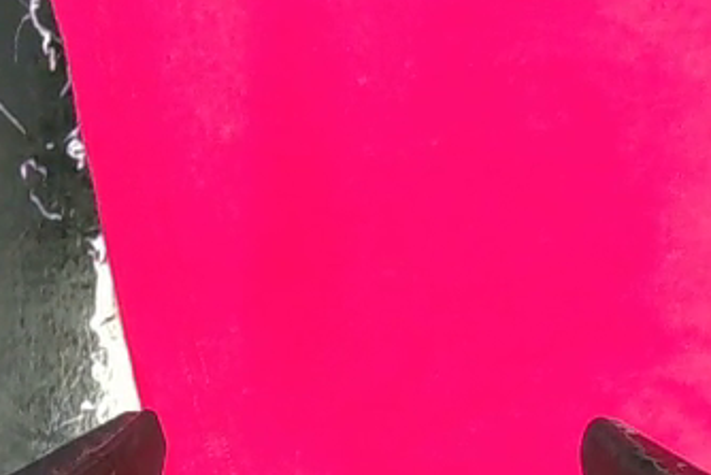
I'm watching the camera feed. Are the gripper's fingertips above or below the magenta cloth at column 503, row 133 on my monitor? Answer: below
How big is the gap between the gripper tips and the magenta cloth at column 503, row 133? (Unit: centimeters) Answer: 19.0
